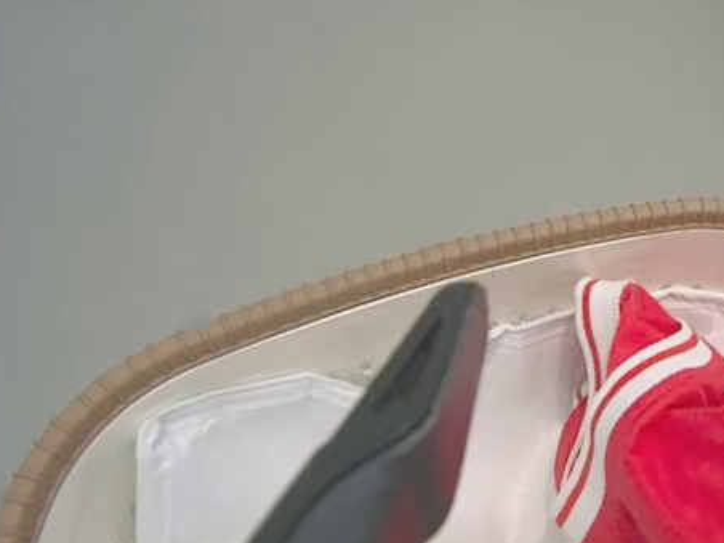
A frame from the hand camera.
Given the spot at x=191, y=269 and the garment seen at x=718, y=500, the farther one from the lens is the spot at x=191, y=269.
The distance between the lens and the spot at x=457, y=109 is 0.494 metres.
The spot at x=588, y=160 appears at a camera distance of 0.469 metres.
